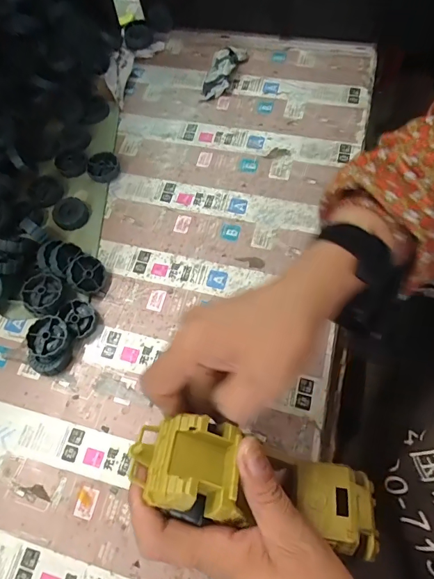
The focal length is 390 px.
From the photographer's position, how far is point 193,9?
1.710 ft

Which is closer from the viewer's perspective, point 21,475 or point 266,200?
point 21,475

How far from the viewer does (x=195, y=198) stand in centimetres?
45.5

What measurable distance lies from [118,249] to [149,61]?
29.1cm

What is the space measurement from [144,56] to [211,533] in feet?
1.86

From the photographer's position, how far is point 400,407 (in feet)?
1.07

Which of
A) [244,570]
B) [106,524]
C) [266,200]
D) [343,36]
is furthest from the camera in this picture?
[343,36]

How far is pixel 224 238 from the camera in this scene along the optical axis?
0.43 metres

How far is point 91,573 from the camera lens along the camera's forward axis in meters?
0.31

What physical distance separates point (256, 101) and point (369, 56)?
0.15 metres

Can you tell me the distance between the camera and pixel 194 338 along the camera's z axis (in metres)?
0.24

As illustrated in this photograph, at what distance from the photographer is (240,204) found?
0.45 m

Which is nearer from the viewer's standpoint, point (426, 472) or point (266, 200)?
point (426, 472)

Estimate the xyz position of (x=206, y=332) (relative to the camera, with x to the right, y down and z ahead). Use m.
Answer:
(-0.006, 0.026, 0.236)

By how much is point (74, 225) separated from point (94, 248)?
3.5cm

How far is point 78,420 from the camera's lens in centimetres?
35.9

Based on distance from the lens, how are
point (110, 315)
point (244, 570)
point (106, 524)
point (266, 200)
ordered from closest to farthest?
1. point (244, 570)
2. point (106, 524)
3. point (110, 315)
4. point (266, 200)

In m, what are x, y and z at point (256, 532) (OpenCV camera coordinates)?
(0.023, 0.144, 0.236)

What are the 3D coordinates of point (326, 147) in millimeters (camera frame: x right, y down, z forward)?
(128, -166, 467)

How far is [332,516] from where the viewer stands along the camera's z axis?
0.26 m

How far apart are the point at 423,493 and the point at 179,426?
0.619 ft

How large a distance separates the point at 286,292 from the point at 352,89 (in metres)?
0.37

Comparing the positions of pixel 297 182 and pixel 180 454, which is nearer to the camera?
pixel 180 454
